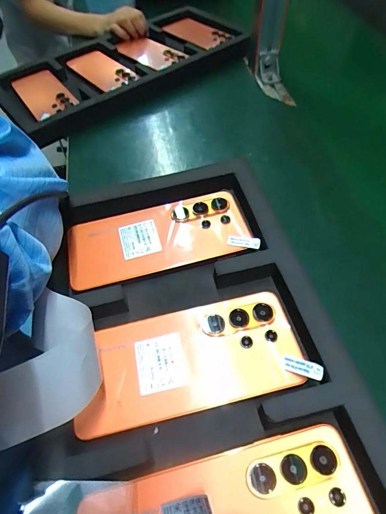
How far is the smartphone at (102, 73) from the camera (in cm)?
62.8
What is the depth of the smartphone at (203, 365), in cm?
25.6
